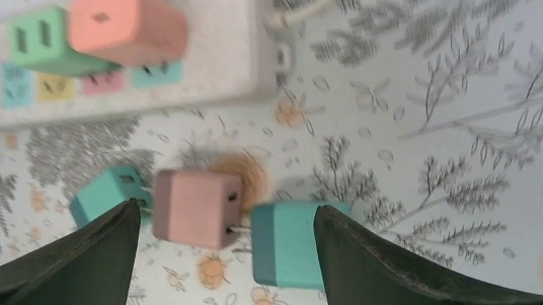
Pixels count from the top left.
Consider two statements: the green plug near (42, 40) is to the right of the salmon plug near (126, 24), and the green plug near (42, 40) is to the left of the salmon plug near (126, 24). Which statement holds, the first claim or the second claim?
the second claim
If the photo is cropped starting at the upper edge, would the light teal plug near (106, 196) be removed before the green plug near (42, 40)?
no
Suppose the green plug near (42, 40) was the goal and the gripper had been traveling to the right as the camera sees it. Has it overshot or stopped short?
overshot
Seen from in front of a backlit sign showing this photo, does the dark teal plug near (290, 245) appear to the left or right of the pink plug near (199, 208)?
right
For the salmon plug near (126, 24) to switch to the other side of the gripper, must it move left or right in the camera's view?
right
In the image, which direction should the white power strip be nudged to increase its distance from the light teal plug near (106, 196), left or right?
right
